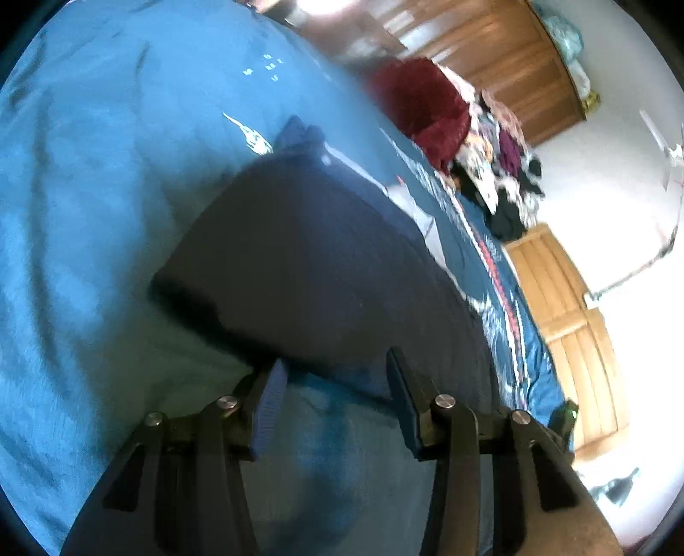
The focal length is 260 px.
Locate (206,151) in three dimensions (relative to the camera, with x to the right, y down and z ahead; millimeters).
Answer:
(-95, -97, 152)

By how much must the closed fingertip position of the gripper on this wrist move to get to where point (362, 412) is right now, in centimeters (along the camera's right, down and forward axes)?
(1.5, 4.7, 3.0)

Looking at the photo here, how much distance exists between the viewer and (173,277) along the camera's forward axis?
0.321 ft

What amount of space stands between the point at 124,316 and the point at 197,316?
38 millimetres

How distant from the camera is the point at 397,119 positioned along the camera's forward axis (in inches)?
49.42

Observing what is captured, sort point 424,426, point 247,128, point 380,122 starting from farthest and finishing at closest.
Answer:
point 380,122 → point 247,128 → point 424,426

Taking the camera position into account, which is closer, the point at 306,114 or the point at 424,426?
the point at 424,426

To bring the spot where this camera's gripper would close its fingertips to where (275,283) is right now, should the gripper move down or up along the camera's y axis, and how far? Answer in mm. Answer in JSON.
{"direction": "up", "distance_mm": 37}

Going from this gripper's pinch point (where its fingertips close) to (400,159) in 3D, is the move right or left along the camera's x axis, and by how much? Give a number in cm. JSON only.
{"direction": "right", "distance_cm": 16.5}

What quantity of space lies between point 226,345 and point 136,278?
2.22 inches

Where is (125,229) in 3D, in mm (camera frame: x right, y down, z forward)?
(-108, -29, 98)

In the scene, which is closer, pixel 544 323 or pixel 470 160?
pixel 544 323

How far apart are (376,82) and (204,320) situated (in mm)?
1594

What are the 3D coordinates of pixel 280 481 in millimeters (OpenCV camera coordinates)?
(-30, 96, 104)

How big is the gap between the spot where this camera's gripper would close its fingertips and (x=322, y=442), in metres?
0.053

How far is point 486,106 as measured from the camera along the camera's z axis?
1.428 m

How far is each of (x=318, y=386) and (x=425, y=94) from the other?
1.612 metres

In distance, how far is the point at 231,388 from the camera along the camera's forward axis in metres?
0.113

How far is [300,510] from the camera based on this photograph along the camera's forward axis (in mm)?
100

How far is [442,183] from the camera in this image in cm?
120.6

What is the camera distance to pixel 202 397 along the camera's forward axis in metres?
0.101

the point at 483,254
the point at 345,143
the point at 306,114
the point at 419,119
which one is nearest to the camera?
the point at 306,114

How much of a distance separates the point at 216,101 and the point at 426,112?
1.482 meters

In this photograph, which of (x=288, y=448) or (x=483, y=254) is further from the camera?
(x=483, y=254)

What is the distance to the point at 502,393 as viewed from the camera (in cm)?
48.4

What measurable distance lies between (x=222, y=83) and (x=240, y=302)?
236 millimetres

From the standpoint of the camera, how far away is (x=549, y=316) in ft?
3.638
